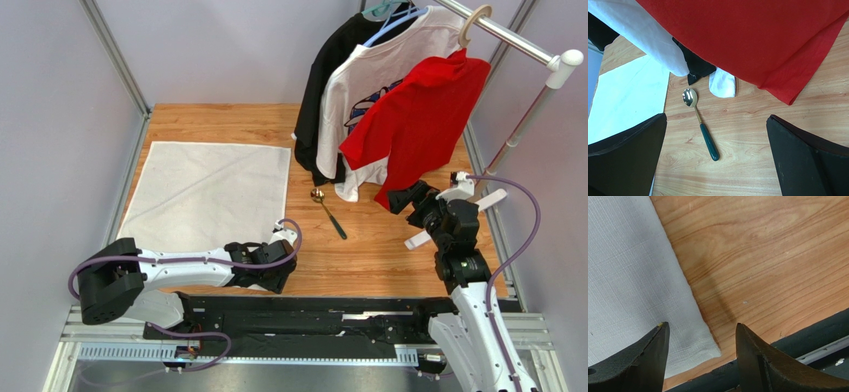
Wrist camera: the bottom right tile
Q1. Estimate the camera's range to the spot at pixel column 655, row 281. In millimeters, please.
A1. about 141 mm

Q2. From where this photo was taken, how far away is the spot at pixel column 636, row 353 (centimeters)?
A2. about 9.1 cm

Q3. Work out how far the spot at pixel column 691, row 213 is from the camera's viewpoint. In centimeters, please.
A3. about 13.0 cm

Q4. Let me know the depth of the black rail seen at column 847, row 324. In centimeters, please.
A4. about 18.8 cm

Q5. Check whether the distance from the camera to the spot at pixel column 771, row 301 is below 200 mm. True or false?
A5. true

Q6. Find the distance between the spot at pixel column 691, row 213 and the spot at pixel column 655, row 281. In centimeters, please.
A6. about 4.5 cm

